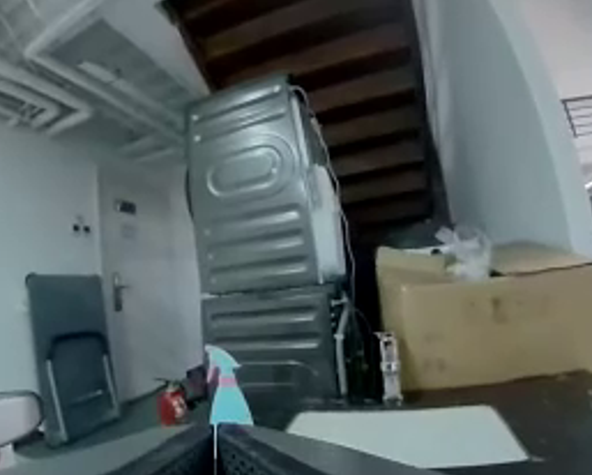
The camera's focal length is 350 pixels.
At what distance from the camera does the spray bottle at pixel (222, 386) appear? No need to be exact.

Approximately 57 centimeters

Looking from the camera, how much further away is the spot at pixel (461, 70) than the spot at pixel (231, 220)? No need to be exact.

Approximately 37 centimeters

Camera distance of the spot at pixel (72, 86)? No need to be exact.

Approximately 185 centimeters

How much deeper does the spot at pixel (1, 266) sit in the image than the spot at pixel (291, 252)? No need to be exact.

Approximately 41 centimeters

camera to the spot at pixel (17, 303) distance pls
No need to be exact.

Approximately 169 centimeters

